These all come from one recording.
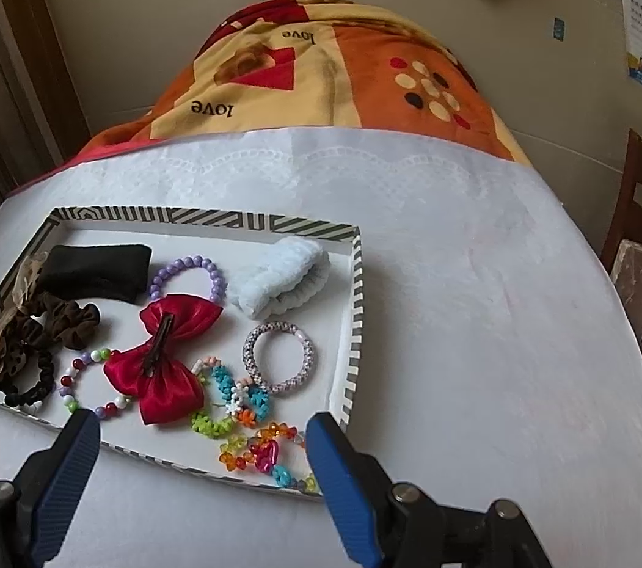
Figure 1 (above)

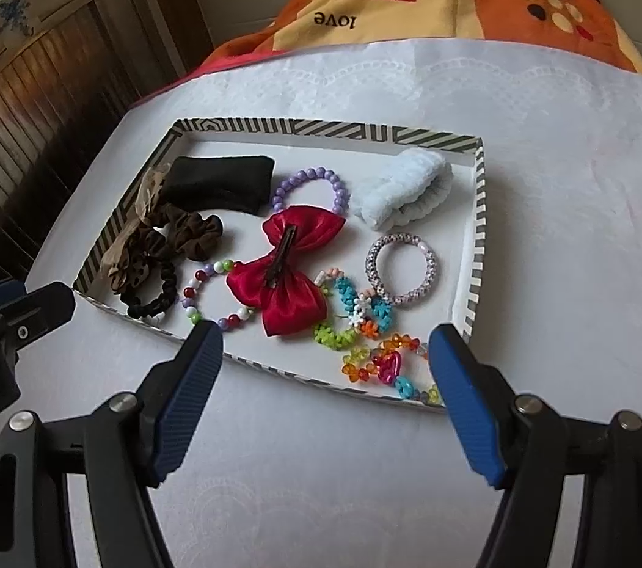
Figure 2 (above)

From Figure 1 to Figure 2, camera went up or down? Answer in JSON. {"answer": "down"}
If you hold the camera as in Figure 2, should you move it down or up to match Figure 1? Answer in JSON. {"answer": "up"}
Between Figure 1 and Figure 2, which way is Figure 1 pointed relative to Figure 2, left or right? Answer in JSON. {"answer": "right"}
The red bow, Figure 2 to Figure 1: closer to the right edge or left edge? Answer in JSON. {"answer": "left edge"}
